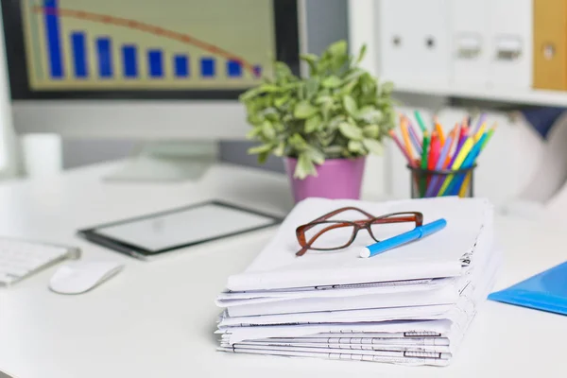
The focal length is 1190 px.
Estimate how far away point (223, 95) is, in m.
1.801
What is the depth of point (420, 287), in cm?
113.3
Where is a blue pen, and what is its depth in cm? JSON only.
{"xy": [403, 238], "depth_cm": 120.6}
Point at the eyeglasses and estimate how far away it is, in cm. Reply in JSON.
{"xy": [346, 229], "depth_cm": 127.2}
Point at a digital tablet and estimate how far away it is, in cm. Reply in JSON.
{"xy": [177, 229], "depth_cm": 155.6}
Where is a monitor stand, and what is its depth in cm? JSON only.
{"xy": [167, 163], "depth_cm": 197.1}
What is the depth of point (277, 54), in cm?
174.7
